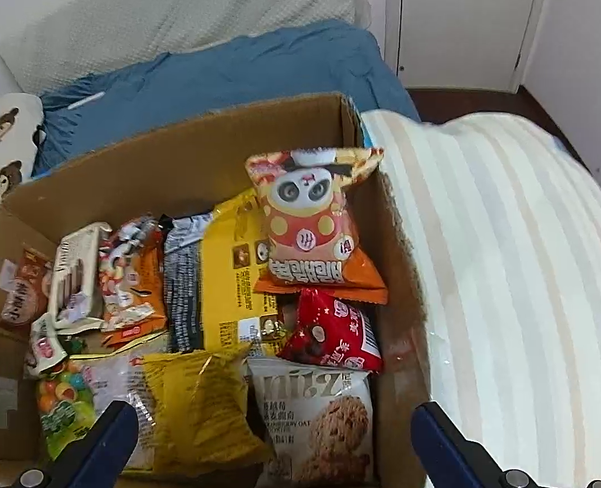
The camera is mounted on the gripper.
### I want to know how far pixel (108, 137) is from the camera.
Relative to the camera, pixel (108, 137) sits at a depth of 98.4 cm.

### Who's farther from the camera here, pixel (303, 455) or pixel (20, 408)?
From the camera's viewpoint, the farther of pixel (303, 455) and pixel (20, 408) is pixel (20, 408).

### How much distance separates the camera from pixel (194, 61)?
Pixel (194, 61) is at a depth of 113.9 cm.

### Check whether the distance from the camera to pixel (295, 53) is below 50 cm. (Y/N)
N

